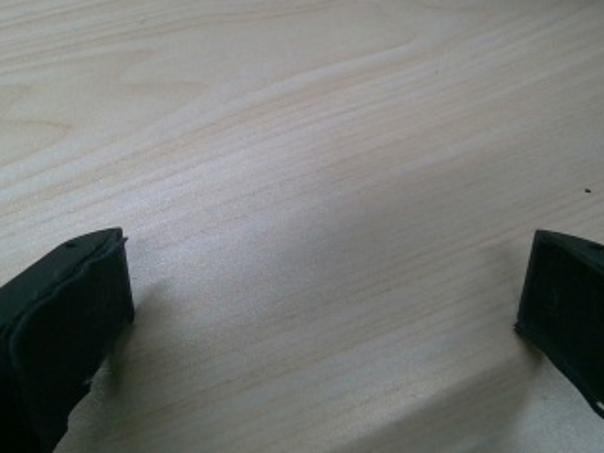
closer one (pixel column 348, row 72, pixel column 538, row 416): pixel column 538, row 416
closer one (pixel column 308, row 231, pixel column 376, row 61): pixel column 308, row 231
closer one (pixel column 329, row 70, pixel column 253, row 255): pixel column 253, row 255
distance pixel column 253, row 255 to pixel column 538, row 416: 7.4 cm
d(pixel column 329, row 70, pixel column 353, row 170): 3.9 cm
